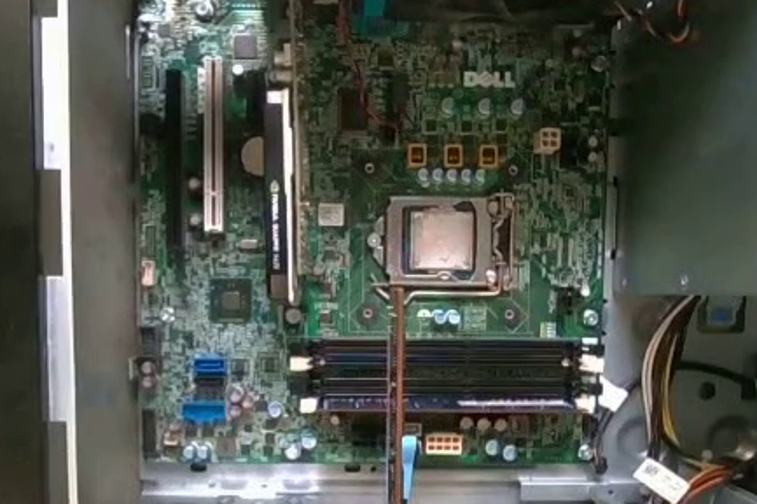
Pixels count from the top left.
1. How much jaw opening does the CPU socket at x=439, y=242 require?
Approx. 0.047 metres
